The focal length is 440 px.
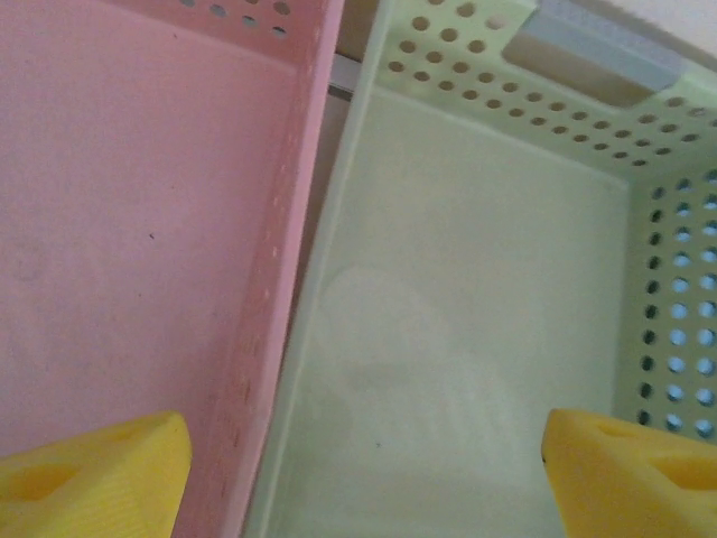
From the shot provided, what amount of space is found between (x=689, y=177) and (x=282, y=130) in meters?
0.23

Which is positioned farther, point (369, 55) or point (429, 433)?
point (429, 433)

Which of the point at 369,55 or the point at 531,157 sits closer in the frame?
the point at 369,55

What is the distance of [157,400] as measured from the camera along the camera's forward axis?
0.638ft

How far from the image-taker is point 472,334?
0.24 metres

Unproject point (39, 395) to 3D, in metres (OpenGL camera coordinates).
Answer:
(-0.134, -0.053, -0.183)

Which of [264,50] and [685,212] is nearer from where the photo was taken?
[264,50]

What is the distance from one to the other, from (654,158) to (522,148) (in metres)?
0.08

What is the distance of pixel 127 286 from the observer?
0.649ft

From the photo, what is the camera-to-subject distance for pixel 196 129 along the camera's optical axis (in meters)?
0.22

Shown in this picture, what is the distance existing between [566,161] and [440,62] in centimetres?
10.9

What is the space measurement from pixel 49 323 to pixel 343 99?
179mm

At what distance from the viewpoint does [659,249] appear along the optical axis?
0.25 m

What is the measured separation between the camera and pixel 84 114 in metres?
0.20

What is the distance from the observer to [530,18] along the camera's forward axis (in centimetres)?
18.9

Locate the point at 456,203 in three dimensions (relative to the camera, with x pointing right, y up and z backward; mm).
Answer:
(55, 37, -248)

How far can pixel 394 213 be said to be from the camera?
23.8cm
